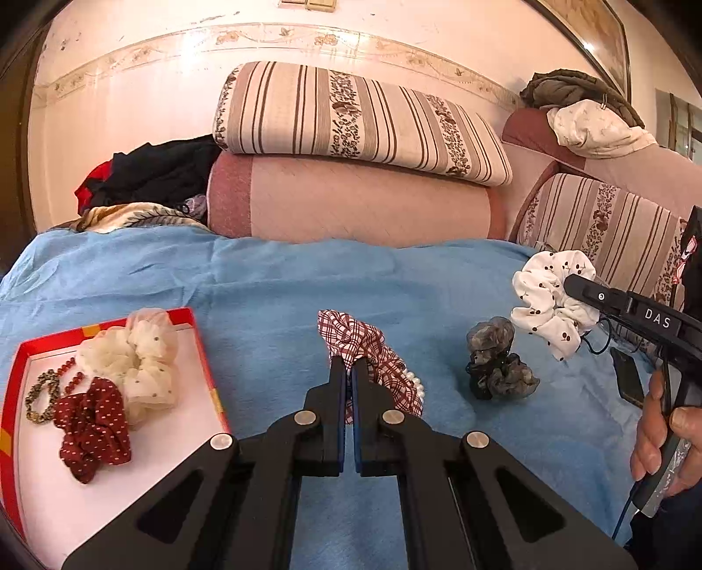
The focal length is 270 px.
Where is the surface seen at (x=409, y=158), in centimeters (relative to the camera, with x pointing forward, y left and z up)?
(50.9, -12.7, 28.4)

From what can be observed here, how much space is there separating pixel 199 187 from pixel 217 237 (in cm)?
16.4

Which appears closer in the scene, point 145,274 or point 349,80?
point 145,274

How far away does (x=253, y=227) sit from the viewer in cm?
52.3

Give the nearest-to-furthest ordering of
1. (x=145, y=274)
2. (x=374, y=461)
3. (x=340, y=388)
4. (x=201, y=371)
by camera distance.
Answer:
(x=374, y=461)
(x=340, y=388)
(x=201, y=371)
(x=145, y=274)

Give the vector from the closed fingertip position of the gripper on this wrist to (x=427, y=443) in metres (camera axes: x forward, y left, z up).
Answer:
(-0.065, -0.023, -0.008)

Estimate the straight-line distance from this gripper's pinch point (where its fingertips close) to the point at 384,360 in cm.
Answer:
1.8

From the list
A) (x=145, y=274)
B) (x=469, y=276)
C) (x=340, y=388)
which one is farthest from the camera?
(x=469, y=276)

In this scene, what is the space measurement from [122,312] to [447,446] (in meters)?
0.378

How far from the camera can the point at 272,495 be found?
4.8cm

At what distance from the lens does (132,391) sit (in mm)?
154

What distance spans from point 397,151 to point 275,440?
1.830 ft

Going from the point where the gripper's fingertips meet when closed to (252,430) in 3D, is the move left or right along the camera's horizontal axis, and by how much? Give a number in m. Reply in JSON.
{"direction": "left", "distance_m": 0.081}

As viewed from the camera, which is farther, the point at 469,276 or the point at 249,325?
the point at 469,276

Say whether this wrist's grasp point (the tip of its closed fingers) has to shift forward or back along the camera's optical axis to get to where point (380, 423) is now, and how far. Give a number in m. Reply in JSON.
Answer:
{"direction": "back", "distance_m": 0.055}

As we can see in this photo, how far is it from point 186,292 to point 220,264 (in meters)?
0.100

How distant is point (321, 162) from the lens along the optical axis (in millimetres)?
517

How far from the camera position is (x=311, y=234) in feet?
1.832

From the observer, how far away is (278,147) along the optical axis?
455 mm

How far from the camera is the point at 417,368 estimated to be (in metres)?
0.283

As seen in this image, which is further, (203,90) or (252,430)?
(203,90)

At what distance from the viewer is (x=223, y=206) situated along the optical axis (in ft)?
1.650

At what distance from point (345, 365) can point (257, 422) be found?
0.462ft

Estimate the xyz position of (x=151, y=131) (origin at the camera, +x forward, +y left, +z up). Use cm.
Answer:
(54.4, 60.7, 49.5)

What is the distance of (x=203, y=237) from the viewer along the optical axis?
0.465 metres

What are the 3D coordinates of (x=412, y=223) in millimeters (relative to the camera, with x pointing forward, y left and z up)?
(609, -149, 164)

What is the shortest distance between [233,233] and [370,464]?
0.546m
